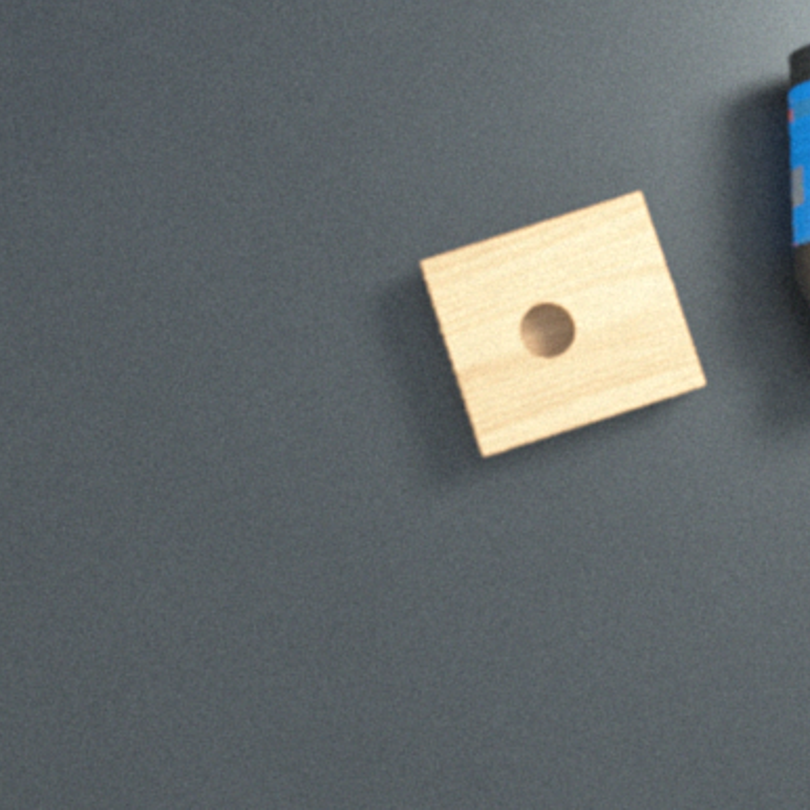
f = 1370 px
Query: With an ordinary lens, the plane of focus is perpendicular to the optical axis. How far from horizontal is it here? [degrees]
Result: ~2°
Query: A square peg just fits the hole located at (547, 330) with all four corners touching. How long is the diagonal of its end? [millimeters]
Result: ~23 mm
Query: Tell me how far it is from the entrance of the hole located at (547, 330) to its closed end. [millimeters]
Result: ~15 mm
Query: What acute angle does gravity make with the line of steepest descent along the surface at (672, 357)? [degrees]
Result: ~90°
